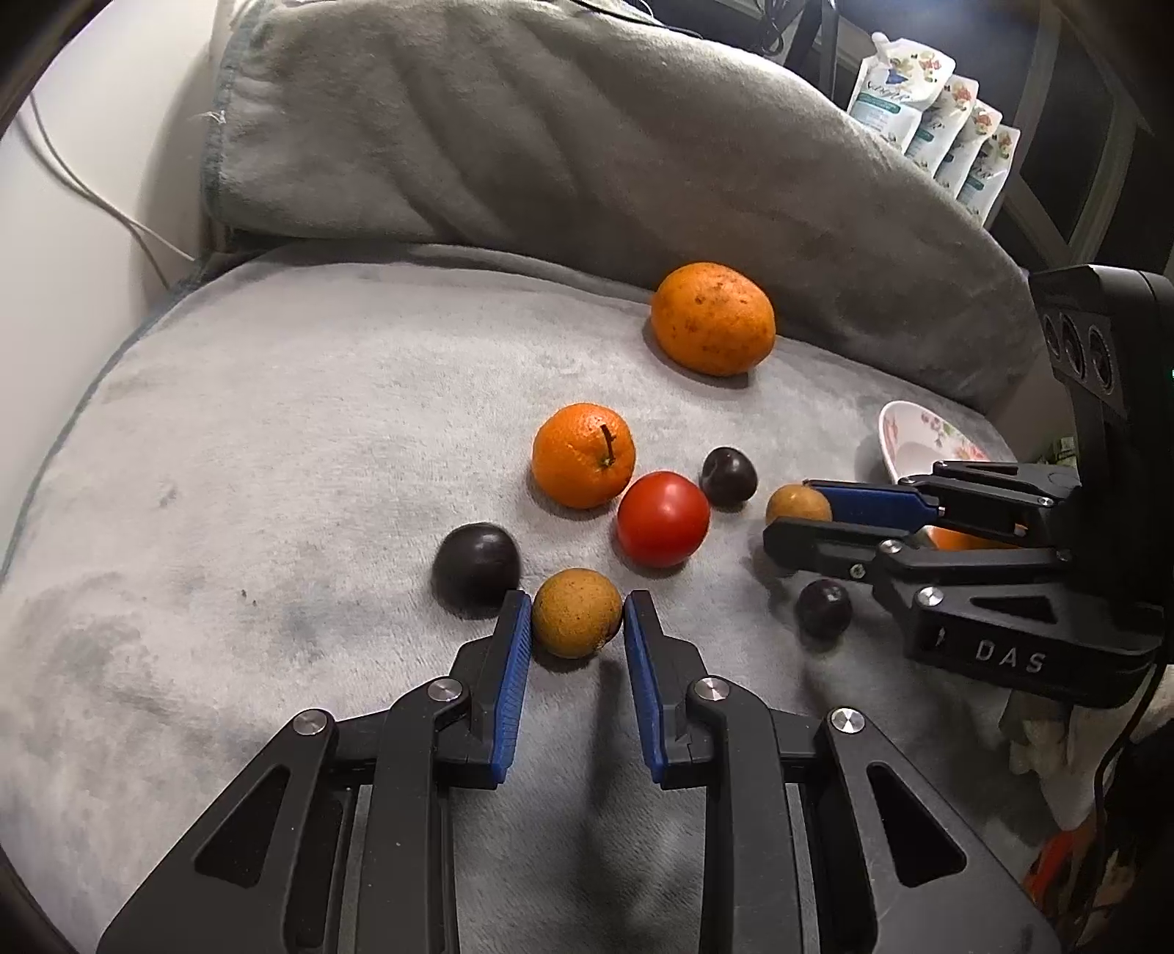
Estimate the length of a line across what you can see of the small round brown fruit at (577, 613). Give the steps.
Real size ≈ 2.5 cm
Edges: (577, 568), (577, 660)
Size in the image = 660 − 568 = 92 px
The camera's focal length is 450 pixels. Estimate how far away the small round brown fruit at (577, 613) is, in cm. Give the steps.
Depth = focal length × real size ÷ size in the image = 450 × 2.5 ÷ 92 = 12.2 cm
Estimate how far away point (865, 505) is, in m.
0.151
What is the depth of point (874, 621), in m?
0.156
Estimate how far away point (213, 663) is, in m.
0.089
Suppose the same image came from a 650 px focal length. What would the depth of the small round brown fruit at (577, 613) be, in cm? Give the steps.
Depth = focal length × real size ÷ size in the image = 650 × 2.5 ÷ 92 = 17.7 cm
